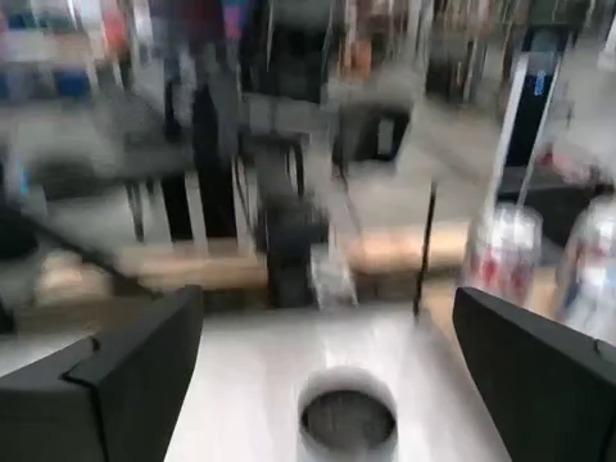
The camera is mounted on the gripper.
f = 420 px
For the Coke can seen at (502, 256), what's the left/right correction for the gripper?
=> right: 17.4cm
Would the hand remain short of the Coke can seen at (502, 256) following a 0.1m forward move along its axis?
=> yes
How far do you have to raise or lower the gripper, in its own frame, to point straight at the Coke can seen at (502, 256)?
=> down: 9.4cm
